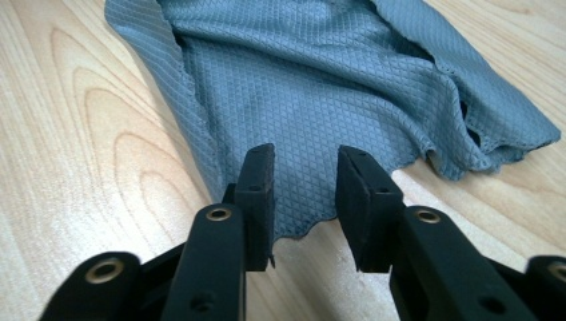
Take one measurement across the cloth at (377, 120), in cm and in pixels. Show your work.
Physical size ≈ 14.3 cm
Endpoints: (178, 120), (549, 120)
Apparent size = 549 - 178 = 371 px
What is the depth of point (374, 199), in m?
0.070
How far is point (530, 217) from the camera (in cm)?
11.4
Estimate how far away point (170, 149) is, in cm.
11.8
